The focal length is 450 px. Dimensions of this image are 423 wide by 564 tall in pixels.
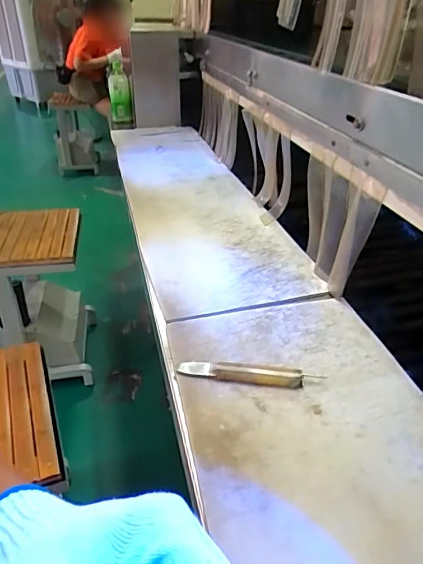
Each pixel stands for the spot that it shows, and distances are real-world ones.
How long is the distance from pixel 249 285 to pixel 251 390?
25.1cm

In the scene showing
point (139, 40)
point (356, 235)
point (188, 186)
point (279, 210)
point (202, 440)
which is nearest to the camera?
point (202, 440)

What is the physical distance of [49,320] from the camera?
5.525ft

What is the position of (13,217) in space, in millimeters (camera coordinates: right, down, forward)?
(-671, -221, 1549)

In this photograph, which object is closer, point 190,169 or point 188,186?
point 188,186

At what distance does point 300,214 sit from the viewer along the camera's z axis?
1.20m

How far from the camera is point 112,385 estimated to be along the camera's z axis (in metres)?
1.63

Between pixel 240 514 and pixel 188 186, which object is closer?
pixel 240 514

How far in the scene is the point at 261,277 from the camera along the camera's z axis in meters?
0.80

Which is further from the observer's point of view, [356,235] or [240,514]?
[356,235]

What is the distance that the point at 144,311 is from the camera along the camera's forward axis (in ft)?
6.90

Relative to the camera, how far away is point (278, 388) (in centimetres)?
57.1

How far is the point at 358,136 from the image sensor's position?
0.65 m

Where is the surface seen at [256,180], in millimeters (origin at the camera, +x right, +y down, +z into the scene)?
(114, -257, 1132)

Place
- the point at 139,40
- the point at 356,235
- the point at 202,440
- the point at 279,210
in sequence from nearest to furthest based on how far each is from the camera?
the point at 202,440 < the point at 356,235 < the point at 279,210 < the point at 139,40

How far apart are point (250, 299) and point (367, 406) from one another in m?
0.27

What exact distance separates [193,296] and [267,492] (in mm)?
362

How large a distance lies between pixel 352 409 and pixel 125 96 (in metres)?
1.61

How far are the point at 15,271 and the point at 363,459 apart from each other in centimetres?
116.4

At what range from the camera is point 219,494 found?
45.0cm

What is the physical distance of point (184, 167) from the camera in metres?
1.37

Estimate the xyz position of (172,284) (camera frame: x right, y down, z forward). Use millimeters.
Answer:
(-67, 4, 790)

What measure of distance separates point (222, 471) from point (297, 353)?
21.6 centimetres
